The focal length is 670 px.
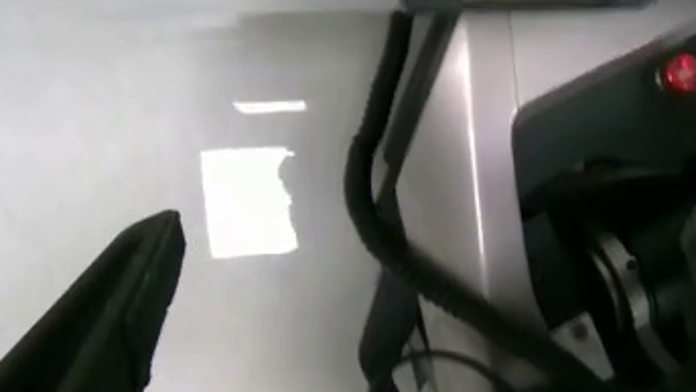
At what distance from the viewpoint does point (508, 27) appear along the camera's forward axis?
437mm

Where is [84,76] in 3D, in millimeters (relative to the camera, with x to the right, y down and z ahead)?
(-236, -105, 630)

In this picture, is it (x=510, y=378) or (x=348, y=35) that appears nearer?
(x=510, y=378)

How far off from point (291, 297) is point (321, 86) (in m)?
0.202

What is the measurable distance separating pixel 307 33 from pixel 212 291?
0.256 m

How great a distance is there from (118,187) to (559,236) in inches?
15.55

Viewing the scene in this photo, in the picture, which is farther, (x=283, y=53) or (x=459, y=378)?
(x=283, y=53)

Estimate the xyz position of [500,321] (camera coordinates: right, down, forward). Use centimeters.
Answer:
(10.4, 8.7, 44.5)

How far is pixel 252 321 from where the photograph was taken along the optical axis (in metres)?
0.649

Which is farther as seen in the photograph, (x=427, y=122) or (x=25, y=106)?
(x=25, y=106)

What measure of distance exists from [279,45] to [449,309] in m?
0.300

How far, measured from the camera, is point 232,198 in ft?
2.093

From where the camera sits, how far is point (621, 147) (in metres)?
0.454

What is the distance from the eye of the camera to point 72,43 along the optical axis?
62.6 cm

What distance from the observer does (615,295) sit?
49.3cm

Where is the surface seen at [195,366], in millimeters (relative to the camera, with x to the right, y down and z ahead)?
(-152, 171, 661)

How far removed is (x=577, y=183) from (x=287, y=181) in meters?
0.281

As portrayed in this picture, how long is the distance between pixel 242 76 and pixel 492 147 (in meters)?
0.271

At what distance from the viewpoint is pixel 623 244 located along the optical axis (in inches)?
19.62

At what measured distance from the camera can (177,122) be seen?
2.079ft

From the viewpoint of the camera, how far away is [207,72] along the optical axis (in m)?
0.632
